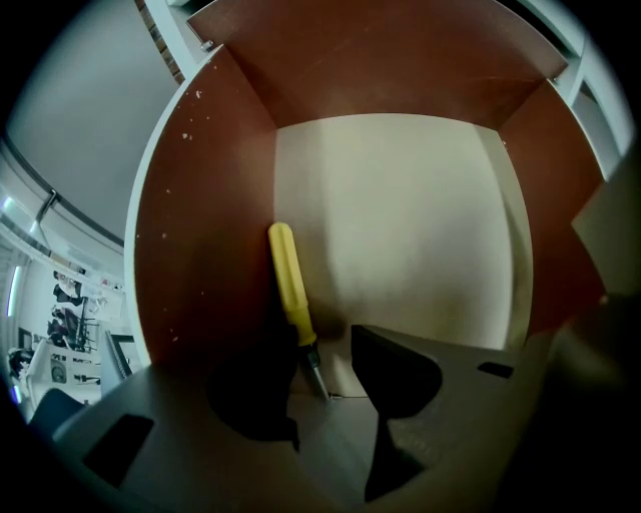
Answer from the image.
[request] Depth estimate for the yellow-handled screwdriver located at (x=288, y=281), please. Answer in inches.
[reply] 4.0 inches
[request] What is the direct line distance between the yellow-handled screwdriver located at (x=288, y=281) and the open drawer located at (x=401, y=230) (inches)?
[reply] 3.5 inches
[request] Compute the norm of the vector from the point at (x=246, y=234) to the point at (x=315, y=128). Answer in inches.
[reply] 4.5 inches
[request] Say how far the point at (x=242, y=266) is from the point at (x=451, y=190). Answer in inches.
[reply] 6.5 inches
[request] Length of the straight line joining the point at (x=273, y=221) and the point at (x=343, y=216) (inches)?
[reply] 2.1 inches
